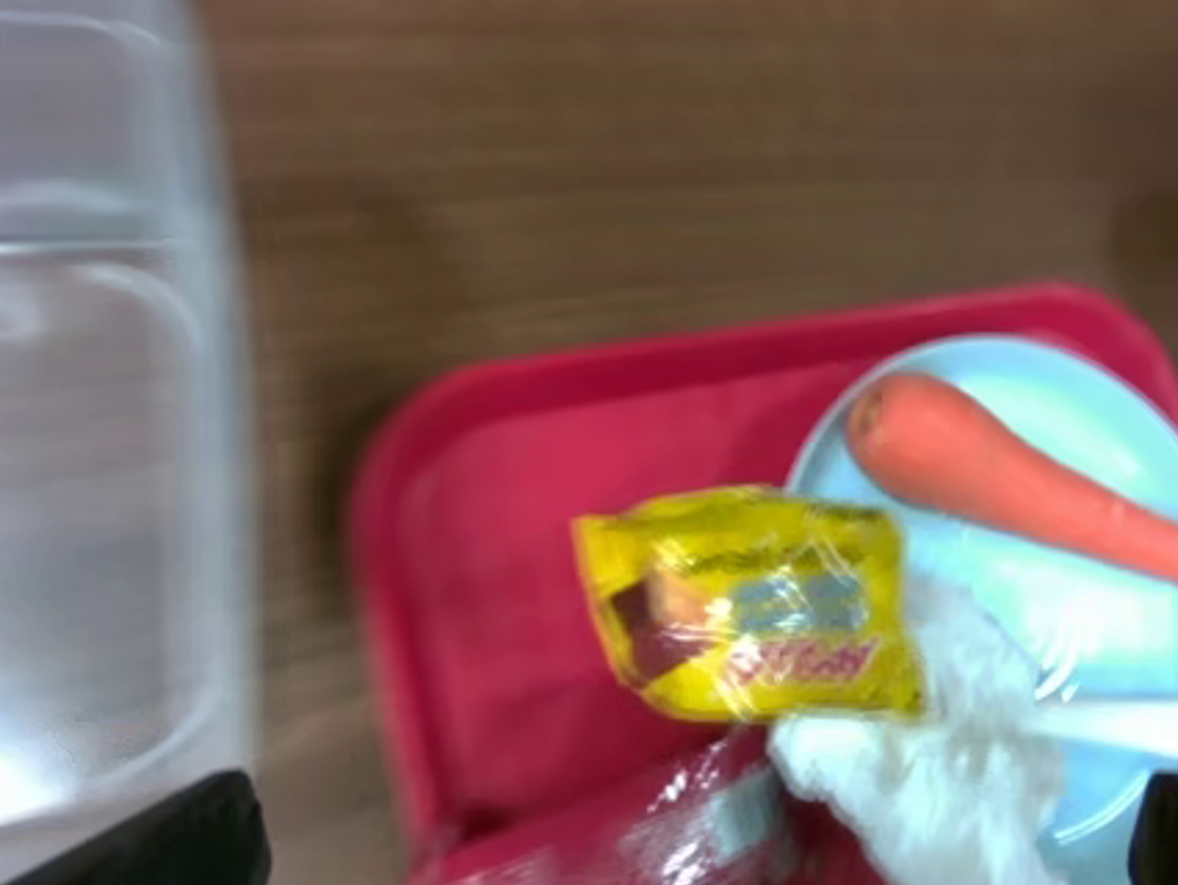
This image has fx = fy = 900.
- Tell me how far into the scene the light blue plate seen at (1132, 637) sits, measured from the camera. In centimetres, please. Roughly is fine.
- 32 centimeters.
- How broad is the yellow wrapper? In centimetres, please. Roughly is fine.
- 5 centimeters.
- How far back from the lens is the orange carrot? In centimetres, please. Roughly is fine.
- 28 centimeters.
